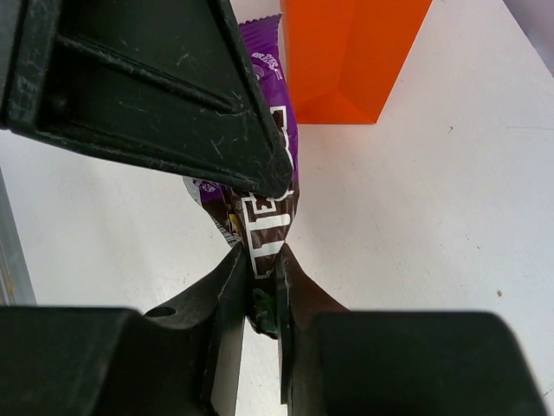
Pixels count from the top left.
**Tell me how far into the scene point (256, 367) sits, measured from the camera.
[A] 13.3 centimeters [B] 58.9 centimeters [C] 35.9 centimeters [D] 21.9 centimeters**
C

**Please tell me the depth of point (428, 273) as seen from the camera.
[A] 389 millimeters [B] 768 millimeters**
A

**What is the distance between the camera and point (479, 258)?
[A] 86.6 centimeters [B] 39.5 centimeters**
B

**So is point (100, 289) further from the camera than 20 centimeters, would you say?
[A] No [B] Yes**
B

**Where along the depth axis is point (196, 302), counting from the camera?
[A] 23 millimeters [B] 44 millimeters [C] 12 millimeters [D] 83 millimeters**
D

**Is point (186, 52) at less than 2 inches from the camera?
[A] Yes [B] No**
B

